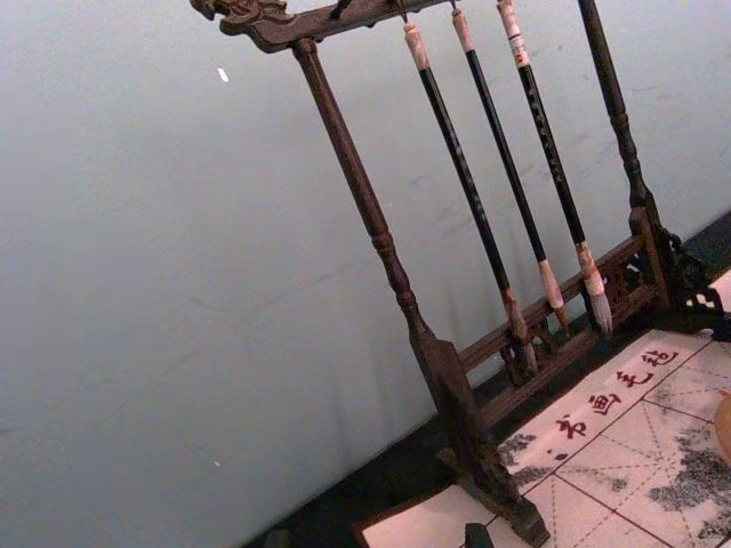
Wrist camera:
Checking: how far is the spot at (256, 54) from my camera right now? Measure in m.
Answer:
0.345 m
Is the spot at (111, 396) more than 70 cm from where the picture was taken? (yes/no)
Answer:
No
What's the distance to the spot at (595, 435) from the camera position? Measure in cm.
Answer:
27.2 cm
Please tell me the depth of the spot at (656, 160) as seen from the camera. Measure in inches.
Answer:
19.9 in
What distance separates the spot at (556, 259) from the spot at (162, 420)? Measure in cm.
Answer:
41.0 cm
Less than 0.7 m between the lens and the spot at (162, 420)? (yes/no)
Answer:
Yes
